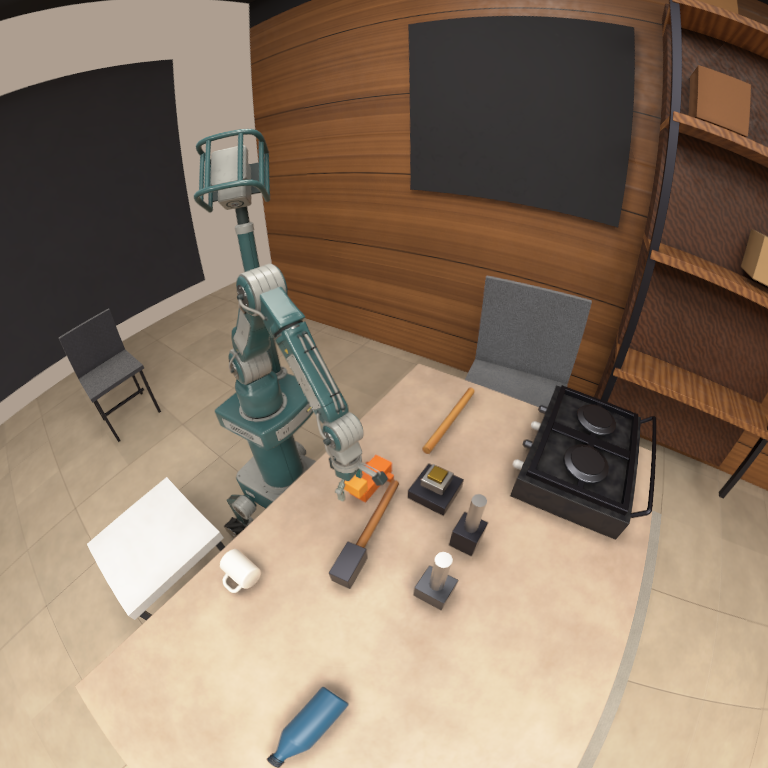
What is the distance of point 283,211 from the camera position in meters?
2.88

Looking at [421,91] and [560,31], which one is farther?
[421,91]

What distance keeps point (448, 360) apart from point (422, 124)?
1.71 m

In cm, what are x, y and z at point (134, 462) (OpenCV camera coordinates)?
(-167.4, 52.7, 198.9)

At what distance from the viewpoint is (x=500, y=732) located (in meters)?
0.48

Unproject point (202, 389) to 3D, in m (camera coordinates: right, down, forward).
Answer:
(-1.429, 0.043, 2.605)

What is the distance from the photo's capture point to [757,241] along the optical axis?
867 millimetres

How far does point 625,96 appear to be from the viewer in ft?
3.59

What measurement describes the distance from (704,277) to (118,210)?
17.132 ft

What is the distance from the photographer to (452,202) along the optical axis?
2044mm

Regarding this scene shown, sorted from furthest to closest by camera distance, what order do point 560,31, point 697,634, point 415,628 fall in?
point 560,31 > point 697,634 > point 415,628

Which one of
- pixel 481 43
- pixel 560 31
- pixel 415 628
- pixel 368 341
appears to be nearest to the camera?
pixel 415 628

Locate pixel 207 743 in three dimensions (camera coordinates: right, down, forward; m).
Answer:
(-0.384, 0.783, 0.436)

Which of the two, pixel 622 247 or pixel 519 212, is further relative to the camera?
pixel 519 212

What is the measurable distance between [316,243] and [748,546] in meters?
3.92

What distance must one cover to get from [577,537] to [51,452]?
11.181 feet

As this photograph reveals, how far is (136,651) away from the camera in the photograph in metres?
0.58

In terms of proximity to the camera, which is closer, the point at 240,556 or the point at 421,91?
the point at 240,556

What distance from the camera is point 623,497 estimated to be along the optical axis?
82.9 cm

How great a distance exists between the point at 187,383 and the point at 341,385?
130.8cm

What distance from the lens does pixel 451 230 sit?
7.079 ft

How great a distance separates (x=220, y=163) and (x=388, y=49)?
1.80 m

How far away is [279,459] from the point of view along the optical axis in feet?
4.04
